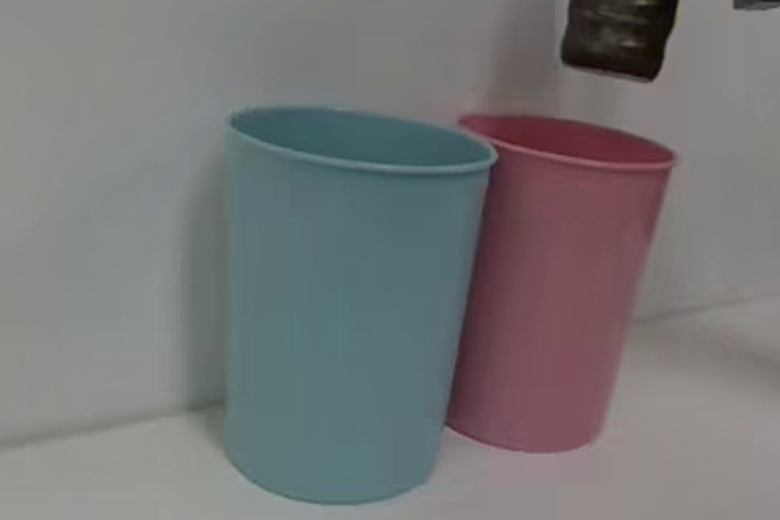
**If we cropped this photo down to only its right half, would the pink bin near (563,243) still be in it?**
yes

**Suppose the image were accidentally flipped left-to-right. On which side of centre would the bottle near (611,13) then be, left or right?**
left

